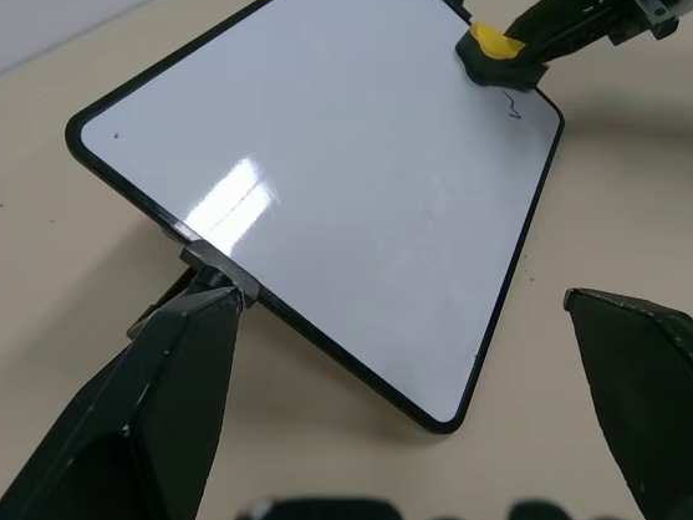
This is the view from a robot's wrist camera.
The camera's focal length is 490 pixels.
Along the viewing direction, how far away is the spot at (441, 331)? 23.3 centimeters
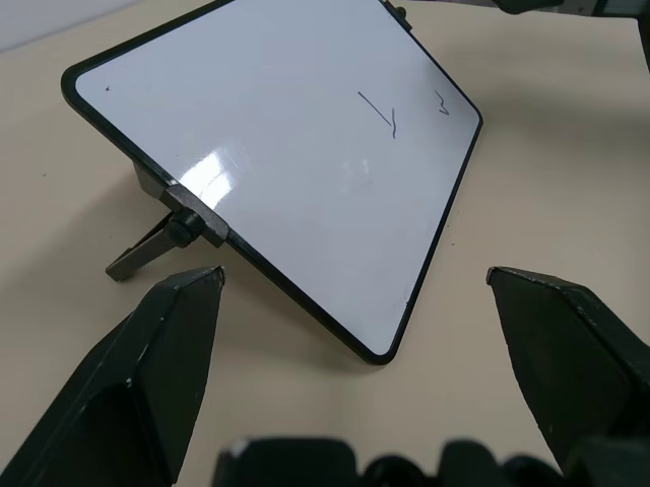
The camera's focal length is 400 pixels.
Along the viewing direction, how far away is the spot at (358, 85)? 28.2 centimeters
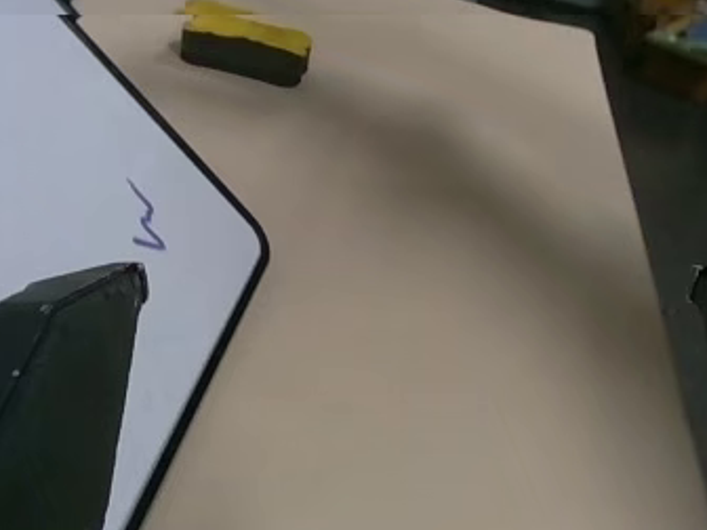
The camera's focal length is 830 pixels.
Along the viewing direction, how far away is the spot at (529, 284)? 34.1 centimeters
